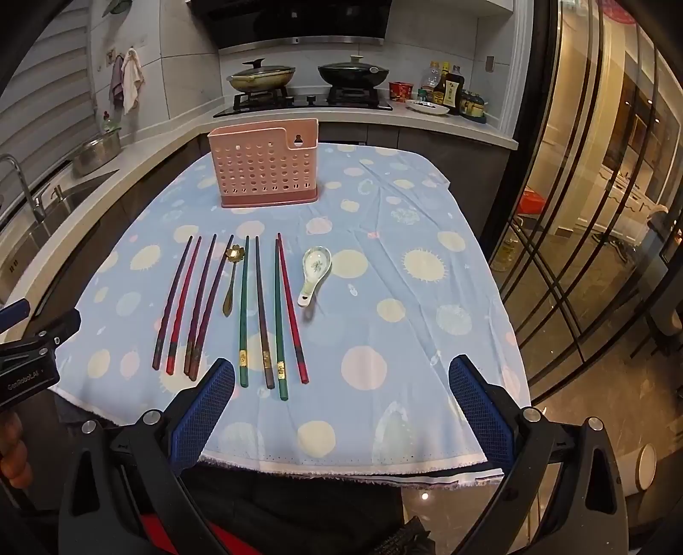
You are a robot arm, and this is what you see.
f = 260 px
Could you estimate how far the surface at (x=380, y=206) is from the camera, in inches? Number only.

18.0

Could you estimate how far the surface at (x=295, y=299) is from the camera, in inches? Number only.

12.3

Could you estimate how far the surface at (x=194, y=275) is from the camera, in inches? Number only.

13.0

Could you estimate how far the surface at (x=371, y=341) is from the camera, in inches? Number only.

10.9

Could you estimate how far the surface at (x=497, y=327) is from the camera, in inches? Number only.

11.6

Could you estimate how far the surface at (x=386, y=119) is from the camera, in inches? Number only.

32.2

